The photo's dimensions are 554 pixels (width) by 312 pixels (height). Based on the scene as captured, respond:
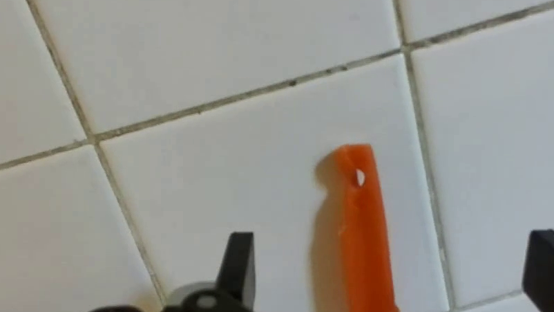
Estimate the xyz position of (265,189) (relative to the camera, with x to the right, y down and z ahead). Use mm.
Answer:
(-4, 13, 185)

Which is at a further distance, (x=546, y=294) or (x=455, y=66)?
(x=455, y=66)

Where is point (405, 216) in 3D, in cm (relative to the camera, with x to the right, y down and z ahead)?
(4.9, 2.3, 19.1)

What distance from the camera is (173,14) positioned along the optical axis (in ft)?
0.546

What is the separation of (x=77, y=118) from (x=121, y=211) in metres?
0.036

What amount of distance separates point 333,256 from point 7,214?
0.120 meters

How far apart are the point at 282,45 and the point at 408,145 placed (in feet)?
0.189

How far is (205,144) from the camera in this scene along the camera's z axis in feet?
0.588

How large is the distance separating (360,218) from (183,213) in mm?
65

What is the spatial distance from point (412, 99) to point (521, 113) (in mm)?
42

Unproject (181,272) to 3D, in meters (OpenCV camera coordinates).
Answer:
(-0.037, 0.045, 0.194)

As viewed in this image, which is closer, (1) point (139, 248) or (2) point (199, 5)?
(2) point (199, 5)

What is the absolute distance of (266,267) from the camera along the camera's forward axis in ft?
0.639

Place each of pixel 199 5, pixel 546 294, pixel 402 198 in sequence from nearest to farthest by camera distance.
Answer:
1. pixel 546 294
2. pixel 199 5
3. pixel 402 198

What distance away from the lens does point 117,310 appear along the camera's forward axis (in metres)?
0.108

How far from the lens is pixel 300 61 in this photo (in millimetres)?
172

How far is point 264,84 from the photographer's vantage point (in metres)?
0.174

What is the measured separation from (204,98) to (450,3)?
8.8 centimetres

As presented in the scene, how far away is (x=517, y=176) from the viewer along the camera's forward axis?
0.618 ft

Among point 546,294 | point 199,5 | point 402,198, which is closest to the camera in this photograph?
point 546,294

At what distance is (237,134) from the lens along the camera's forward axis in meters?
0.179

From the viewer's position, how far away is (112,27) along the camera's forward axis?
6.57 inches

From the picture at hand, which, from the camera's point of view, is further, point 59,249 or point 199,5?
point 59,249
